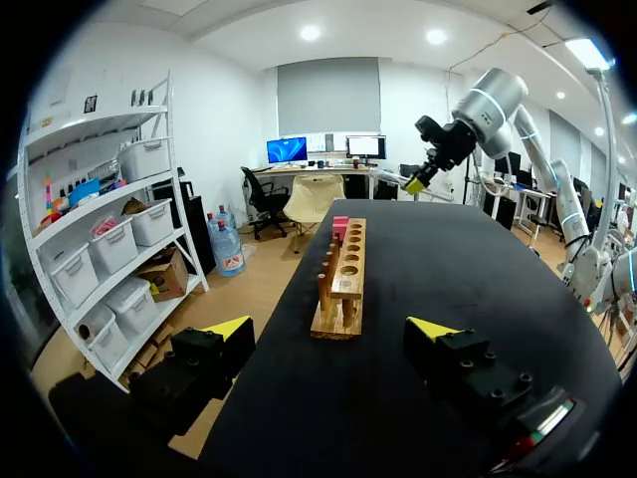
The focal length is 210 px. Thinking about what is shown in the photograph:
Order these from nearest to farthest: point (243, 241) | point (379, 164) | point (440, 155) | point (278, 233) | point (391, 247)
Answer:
point (440, 155)
point (391, 247)
point (243, 241)
point (278, 233)
point (379, 164)

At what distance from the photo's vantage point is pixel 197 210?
155.4cm

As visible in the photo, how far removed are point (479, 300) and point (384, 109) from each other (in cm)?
301.3

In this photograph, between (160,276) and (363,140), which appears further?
(363,140)

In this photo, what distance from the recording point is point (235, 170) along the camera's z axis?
2.44 metres

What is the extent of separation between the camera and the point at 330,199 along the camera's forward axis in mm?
2086

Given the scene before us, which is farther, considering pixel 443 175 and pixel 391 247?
pixel 443 175

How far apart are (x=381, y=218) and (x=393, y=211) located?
11.1cm

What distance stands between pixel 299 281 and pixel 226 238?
4.786ft

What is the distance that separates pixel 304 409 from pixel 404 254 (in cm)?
39.4

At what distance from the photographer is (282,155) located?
2.83 meters

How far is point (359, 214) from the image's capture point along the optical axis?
0.75 m

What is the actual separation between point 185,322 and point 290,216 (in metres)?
1.29

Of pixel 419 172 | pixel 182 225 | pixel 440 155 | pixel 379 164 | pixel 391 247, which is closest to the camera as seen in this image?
pixel 440 155

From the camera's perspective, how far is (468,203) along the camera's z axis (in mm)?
2538

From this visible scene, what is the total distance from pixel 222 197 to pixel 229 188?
17.1 centimetres

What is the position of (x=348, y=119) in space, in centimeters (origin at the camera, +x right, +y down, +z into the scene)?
(29.6, -178.5, 262.7)

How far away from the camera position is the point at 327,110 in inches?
102.65

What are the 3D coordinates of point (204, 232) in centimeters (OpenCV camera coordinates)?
(-112.6, -9.9, 167.5)

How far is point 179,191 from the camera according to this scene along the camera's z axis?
1168mm

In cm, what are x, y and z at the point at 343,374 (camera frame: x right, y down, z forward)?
(1.8, 15.4, 21.1)

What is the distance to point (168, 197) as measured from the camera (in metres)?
1.29

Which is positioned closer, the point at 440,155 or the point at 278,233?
the point at 440,155
